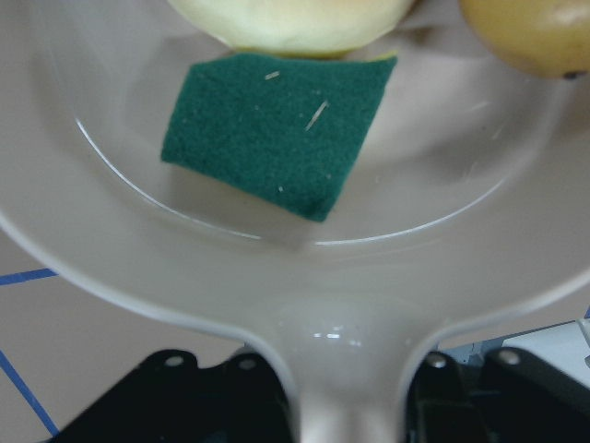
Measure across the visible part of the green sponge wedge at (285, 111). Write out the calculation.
Real span ~ 6.7 cm
Edges: (188, 72), (363, 142)
Span in pixels = sqrt((363 - 188)**2 + (142 - 72)**2) = 188 px
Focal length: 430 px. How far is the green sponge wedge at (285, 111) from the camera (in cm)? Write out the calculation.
Depth = focal length * real span / span in pixels = 430 * 6.7 / 188 = 15.3 cm
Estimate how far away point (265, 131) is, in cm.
15.6
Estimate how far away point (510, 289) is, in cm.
14.1
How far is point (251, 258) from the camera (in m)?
0.17
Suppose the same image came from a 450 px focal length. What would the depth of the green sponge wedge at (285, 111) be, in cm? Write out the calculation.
Depth = focal length * real span / span in pixels = 450 * 6.7 / 188 = 16.0 cm
